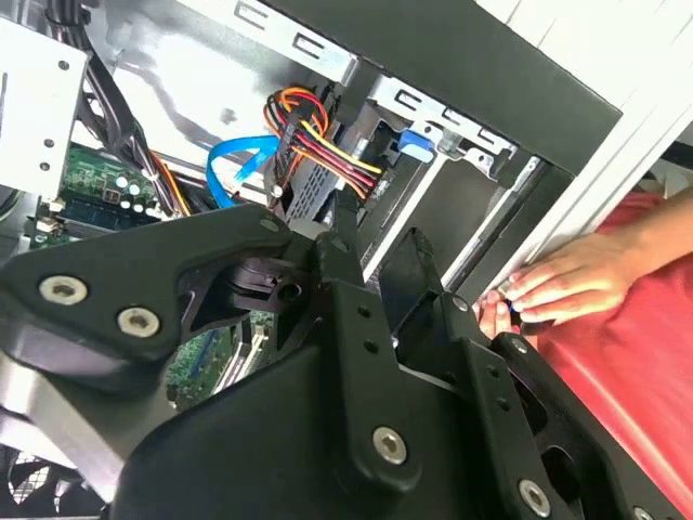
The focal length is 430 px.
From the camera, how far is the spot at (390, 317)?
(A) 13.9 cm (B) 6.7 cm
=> A
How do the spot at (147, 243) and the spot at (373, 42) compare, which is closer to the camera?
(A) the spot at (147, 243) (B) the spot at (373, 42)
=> A
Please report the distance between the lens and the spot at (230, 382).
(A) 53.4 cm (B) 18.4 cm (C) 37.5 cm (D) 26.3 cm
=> C
